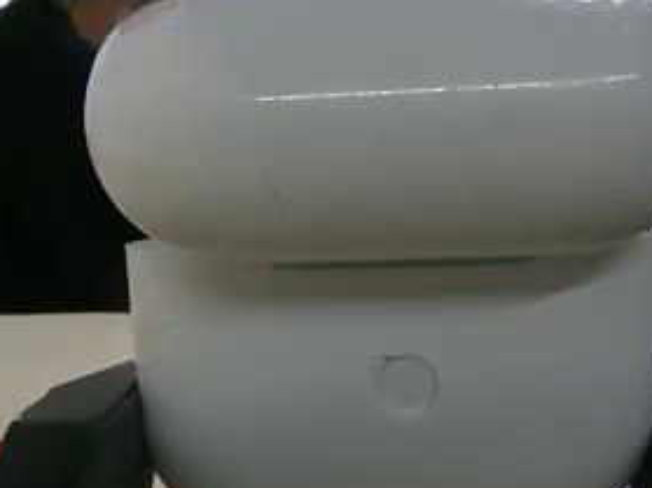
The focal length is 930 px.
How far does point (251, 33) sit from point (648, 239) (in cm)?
3.9

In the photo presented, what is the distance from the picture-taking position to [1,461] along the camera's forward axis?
0.236 feet

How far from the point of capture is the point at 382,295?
0.082 m

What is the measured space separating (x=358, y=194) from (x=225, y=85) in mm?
14

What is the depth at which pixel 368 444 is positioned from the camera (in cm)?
8.3

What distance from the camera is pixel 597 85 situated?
71 millimetres

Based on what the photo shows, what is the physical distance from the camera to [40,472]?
70mm

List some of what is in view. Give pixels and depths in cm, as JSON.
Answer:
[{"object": "white case", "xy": [403, 323], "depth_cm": 8.2}]

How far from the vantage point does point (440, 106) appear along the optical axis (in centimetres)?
7.2

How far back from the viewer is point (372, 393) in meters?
0.082

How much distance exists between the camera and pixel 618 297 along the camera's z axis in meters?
0.081

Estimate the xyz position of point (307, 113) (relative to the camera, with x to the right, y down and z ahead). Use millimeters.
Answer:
(-1, -10, 73)

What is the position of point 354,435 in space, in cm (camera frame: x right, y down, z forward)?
(0.3, 1.8, 8.3)

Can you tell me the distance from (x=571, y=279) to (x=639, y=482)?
25 mm
